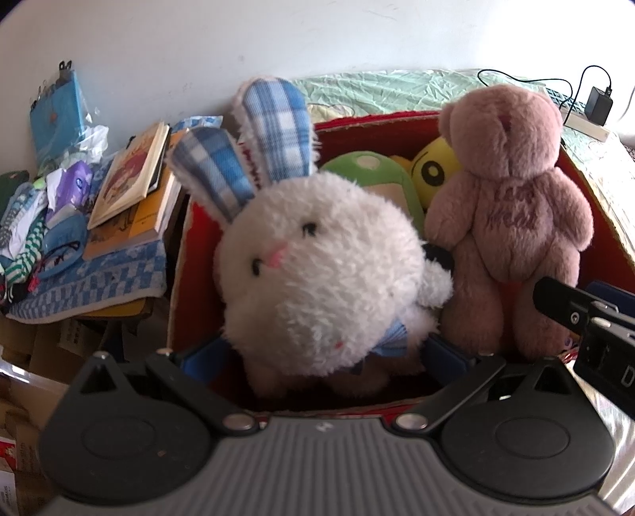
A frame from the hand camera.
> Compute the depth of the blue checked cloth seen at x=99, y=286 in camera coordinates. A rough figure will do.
About 0.34 m.
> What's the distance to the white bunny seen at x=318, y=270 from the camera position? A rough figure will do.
About 0.08 m.
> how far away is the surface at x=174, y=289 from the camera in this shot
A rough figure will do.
About 0.15 m.
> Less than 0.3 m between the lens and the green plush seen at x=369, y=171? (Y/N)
Y.
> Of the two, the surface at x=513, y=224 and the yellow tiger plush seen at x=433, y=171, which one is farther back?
The yellow tiger plush seen at x=433, y=171.
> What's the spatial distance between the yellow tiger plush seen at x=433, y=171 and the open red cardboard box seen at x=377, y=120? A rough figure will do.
About 0.06 m.
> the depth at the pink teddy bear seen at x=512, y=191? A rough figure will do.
About 0.12 m.
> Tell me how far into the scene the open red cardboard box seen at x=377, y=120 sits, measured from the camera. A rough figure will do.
About 0.20 m.
